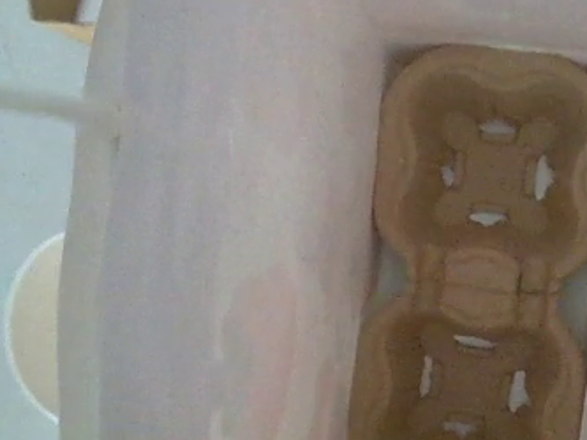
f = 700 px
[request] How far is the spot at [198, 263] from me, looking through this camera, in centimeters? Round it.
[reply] 15
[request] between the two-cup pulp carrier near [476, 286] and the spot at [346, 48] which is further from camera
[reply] two-cup pulp carrier near [476, 286]
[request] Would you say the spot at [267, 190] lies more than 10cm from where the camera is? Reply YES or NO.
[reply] YES
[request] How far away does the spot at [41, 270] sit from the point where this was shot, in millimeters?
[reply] 306
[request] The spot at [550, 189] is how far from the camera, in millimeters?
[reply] 326
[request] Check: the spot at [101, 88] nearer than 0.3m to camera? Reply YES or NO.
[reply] YES
